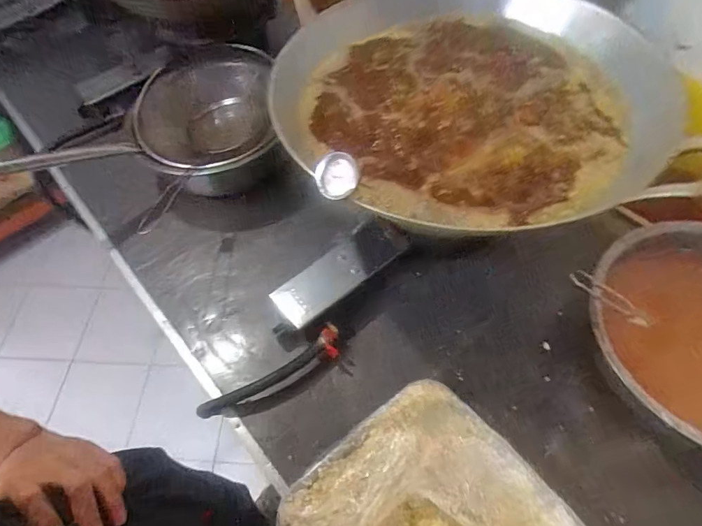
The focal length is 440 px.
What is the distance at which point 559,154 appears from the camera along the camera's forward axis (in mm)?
589

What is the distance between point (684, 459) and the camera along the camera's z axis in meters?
0.60

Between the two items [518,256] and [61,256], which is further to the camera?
[61,256]

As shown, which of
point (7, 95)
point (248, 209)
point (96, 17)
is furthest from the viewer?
point (7, 95)

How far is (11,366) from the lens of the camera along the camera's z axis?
1.54m

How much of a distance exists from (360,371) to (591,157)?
1.484ft

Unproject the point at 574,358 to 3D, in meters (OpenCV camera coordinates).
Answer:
(0.345, 0.148, 0.685)

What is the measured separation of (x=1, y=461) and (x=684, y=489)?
808 millimetres

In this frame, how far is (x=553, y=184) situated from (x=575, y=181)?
0.03 metres

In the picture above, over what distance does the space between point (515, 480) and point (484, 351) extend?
20.4 cm

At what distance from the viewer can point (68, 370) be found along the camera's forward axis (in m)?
1.54

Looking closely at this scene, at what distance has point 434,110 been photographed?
2.074ft

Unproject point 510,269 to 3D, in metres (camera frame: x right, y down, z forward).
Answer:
(0.263, 0.012, 0.730)

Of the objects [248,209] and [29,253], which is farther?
[29,253]

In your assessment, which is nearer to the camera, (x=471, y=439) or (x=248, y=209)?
(x=471, y=439)

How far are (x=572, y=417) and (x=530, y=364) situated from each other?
0.09m

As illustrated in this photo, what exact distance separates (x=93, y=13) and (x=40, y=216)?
0.94 metres

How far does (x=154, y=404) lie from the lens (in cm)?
152.2

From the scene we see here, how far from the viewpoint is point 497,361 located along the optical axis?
0.70 metres

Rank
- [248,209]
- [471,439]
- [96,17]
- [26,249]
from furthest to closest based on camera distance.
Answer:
[26,249] → [96,17] → [248,209] → [471,439]

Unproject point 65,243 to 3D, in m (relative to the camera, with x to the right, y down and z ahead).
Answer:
(-1.076, -0.074, 1.628)

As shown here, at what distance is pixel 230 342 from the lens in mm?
741

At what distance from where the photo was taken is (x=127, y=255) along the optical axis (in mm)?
818
